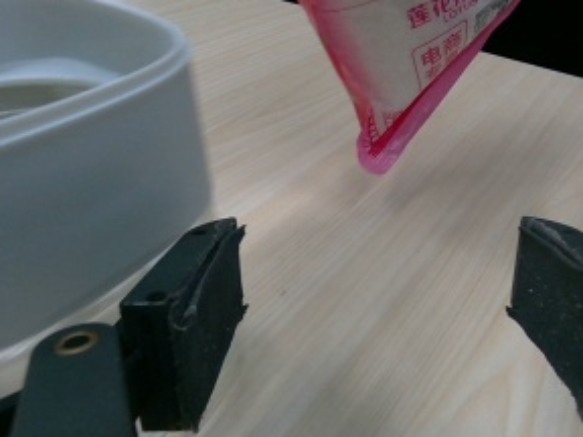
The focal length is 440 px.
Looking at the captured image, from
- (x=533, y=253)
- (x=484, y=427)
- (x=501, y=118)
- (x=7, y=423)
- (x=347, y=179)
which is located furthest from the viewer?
(x=501, y=118)

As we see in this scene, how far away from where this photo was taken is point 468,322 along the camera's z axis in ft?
0.522

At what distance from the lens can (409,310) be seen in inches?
6.47

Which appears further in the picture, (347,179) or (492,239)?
(347,179)

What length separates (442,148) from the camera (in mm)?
251

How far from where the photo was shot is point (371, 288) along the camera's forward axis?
0.173 metres

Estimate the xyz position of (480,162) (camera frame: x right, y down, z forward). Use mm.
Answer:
(108, -32, 240)

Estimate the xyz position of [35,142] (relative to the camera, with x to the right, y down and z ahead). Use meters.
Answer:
(-0.036, -0.011, 0.066)

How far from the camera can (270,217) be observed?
0.677 ft

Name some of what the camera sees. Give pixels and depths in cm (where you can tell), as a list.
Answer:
- container (47,154): 6.8 cm
- bag (411,41)

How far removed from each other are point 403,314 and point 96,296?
0.119 meters

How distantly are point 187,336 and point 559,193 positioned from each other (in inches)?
8.65

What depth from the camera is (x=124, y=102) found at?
2.97 inches

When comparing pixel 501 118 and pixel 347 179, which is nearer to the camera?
pixel 347 179

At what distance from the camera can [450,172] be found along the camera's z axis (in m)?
0.233

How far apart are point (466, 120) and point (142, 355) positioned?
0.264 metres

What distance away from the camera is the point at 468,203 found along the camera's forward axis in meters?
0.213

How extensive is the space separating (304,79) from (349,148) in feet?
0.321
